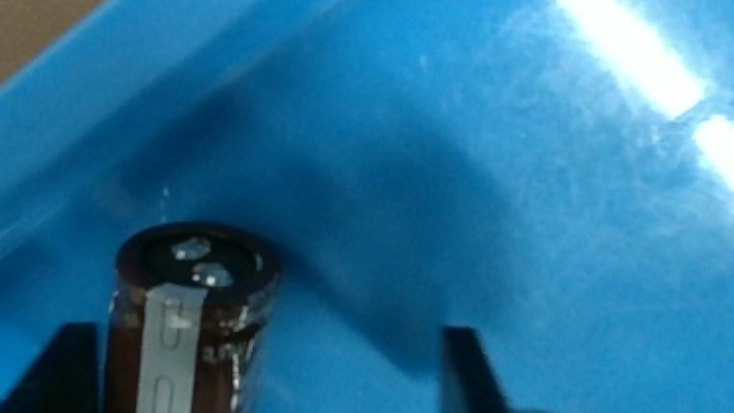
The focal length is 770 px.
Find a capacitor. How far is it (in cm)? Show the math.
Position in the image: (198, 283)
Edges: (106, 384), (253, 401)
Size in the image = sqrt((253 - 106)^2 + (401 - 384)^2) = 148 px
Real size: about 2.5 cm
Depth = focal length * real size / size in the image = 770 * 2.5 / 148 = 13.0 cm
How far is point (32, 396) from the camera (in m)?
0.127
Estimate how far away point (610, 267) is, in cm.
14.7
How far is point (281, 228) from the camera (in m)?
0.148
